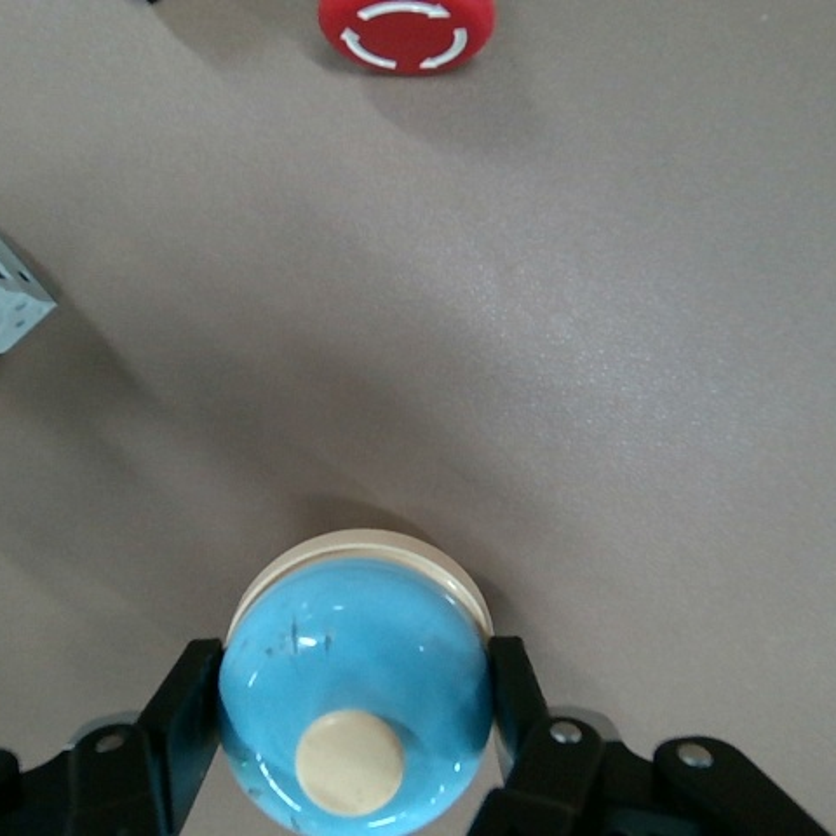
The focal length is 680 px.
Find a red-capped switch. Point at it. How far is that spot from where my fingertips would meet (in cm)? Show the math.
Where the fingertips would meet: pixel (354, 666), depth ≈ 16.4 cm
Red-capped switch: pixel (392, 35), depth ≈ 14.8 cm
Forward = object depth - fingertip depth = 14.8 - 16.4 = -1.6 cm
Right of the fingertips ≈ 0.9 cm
Down from the fingertips ≈ -14.5 cm
Distance = √(forward² + right² + down²) = √((-1.6)² + 0.9² + (-14.5)²) = 14.6 cm
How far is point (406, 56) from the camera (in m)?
0.156
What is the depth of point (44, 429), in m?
0.179
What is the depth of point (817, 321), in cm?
16.9
